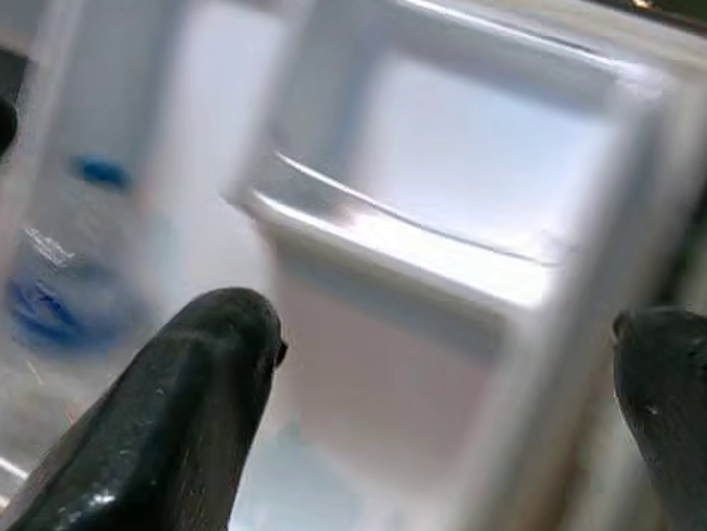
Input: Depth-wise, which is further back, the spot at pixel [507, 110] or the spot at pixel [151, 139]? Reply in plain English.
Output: Comparing how far the spot at pixel [507, 110] and the spot at pixel [151, 139] are from the camera, the farther is the spot at pixel [151, 139].
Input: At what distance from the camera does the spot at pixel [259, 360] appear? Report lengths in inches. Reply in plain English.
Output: In this image, the depth of the spot at pixel [259, 360] is roughly 4 inches.
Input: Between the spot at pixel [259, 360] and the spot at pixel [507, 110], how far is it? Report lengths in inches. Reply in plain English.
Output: In the real scene, the spot at pixel [507, 110] and the spot at pixel [259, 360] are separated by 10 inches, point to point.
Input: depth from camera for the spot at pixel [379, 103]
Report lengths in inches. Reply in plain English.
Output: The camera depth at the spot at pixel [379, 103] is 13 inches.
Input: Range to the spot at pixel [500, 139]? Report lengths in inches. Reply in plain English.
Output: The distance between the lens and the spot at pixel [500, 139] is 12 inches.
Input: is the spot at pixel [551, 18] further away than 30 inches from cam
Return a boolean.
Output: False
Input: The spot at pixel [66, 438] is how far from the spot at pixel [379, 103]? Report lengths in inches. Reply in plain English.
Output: Between the spot at pixel [379, 103] and the spot at pixel [66, 438], the distance is 12 inches.
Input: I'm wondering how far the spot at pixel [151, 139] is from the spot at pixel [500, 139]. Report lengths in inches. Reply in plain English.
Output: The spot at pixel [151, 139] lies at a distance from the spot at pixel [500, 139] of about 8 inches.
